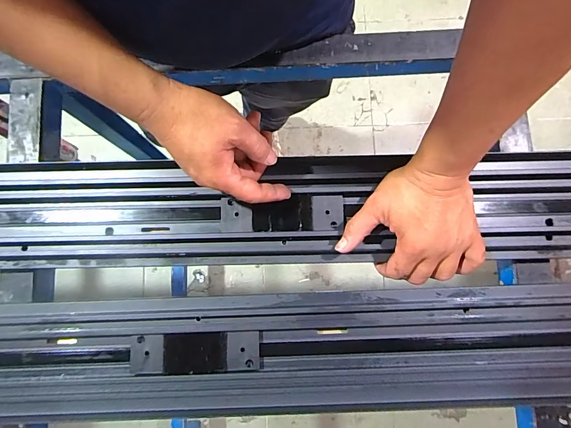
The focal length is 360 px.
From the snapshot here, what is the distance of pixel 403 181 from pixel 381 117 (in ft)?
3.27

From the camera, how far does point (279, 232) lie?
1.358 ft

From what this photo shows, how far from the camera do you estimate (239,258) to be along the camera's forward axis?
1.366 feet

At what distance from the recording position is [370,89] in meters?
1.31

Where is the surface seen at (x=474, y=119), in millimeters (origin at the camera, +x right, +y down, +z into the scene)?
(152, -76, 294)

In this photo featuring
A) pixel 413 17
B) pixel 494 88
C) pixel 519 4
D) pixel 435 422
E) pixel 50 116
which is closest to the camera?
pixel 519 4

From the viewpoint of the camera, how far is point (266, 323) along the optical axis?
40.1cm

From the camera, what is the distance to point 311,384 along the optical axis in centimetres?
39.9

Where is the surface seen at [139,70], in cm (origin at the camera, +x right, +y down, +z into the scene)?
(-11.9, -11.7, 29.9)

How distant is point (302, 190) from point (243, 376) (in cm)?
21.2

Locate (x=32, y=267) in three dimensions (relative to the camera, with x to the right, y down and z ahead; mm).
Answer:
(-292, 62, 422)

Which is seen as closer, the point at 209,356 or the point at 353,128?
the point at 209,356

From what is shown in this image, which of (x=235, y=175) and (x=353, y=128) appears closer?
(x=235, y=175)

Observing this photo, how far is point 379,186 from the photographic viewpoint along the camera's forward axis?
0.39m

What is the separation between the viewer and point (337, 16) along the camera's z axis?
0.46m

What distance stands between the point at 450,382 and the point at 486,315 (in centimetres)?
8.2

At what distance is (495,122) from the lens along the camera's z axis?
0.29 m

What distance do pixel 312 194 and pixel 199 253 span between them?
0.478ft

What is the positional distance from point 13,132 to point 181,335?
33.5cm

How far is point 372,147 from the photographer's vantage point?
128.1 cm

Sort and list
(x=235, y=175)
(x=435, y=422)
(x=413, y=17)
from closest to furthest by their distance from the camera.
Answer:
(x=235, y=175) → (x=435, y=422) → (x=413, y=17)

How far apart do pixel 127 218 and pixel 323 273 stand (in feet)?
2.92

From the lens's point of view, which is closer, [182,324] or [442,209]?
[442,209]
